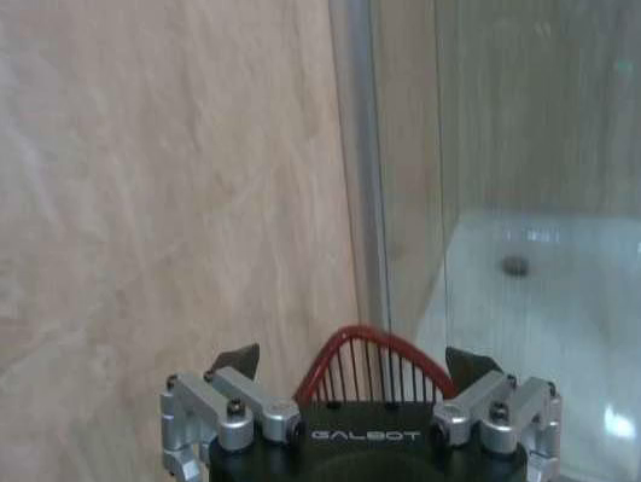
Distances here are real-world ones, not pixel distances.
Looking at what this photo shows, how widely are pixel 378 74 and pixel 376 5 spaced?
0.191 ft

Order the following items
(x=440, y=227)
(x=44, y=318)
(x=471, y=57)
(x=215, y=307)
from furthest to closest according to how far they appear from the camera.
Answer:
(x=440, y=227), (x=471, y=57), (x=215, y=307), (x=44, y=318)

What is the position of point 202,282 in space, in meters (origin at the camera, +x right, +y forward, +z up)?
(-0.093, 0.313, -0.024)

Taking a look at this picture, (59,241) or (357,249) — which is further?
(357,249)

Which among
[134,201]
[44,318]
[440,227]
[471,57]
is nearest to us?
[44,318]

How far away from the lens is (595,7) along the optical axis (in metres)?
0.374

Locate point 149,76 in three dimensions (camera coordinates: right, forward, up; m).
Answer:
(-0.111, 0.255, 0.080)

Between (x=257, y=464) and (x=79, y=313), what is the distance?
0.172 m

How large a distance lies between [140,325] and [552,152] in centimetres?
43.2

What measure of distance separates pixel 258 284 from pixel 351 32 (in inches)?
9.37

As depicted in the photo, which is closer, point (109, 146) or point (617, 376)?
point (109, 146)

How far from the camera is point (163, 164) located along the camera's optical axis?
0.272 metres

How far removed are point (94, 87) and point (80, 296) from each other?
0.297 ft

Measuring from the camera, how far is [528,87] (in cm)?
42.4

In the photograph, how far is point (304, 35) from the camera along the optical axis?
1.303ft

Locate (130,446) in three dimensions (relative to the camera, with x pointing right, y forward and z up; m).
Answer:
(-0.128, 0.273, -0.104)

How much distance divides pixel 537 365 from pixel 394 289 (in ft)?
0.668

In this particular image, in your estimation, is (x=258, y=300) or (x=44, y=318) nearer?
(x=44, y=318)

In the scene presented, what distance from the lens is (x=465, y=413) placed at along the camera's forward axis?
0.122 m

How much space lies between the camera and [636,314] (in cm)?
44.3

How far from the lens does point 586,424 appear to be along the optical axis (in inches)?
20.30

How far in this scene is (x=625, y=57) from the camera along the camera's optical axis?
37.4 cm

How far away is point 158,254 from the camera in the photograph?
0.276 meters
